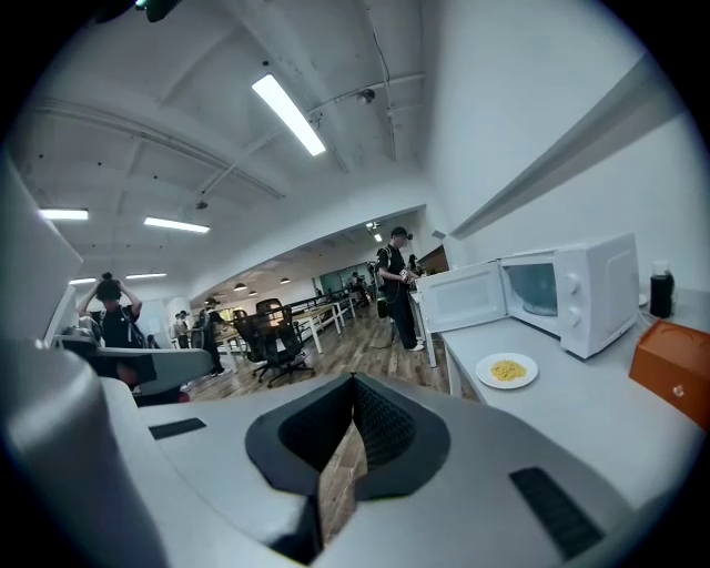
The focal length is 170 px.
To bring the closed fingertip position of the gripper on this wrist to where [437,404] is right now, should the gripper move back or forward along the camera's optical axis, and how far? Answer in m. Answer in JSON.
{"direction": "back", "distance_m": 0.042}

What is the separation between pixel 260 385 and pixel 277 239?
9.525ft

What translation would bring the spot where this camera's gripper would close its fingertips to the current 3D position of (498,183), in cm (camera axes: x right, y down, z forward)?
(118.1, -91.4, 88.5)

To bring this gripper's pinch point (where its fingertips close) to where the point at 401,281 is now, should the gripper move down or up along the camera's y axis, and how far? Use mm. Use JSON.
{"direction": "up", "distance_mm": 149}

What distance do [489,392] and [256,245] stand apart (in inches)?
174.01

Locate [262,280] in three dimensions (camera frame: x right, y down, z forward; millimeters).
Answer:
(-2983, -278, 5021)

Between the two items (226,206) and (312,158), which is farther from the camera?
(226,206)

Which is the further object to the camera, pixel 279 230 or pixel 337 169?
pixel 279 230

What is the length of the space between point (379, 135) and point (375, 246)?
2.845 meters

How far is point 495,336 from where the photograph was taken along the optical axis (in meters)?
0.489

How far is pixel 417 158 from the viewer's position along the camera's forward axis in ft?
8.613

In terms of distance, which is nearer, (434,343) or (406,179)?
(434,343)

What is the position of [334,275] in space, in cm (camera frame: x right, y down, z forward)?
(-61.8, -39.2, 501.3)

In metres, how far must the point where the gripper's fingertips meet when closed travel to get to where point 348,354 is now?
2.733

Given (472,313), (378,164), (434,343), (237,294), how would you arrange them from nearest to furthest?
(472,313) → (434,343) → (378,164) → (237,294)

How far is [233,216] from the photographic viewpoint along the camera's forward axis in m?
3.452

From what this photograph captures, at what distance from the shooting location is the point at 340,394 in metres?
0.092

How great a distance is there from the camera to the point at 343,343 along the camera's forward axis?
3260mm

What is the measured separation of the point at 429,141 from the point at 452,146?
66.7cm

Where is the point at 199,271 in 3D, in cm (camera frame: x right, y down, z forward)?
(-482.2, -54.4, 409.8)

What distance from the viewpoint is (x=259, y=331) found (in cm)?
190.6

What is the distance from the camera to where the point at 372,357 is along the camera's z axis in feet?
7.591

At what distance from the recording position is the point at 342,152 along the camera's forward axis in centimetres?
238.5

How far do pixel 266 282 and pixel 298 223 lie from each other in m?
2.637

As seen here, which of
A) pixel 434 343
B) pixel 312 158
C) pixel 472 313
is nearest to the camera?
pixel 472 313

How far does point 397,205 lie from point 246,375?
4.122 metres

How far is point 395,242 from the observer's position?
2.191 m
